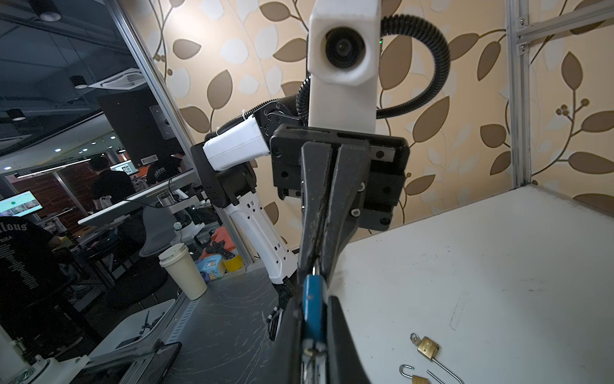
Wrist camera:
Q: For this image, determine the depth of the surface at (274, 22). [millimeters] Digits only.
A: 612
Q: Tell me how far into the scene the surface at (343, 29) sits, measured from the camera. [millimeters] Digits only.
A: 99
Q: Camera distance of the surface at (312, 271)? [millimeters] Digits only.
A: 105
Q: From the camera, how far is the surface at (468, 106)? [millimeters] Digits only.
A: 685
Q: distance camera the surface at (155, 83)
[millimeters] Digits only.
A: 652
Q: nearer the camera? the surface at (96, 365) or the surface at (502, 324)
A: surface at (502, 324)
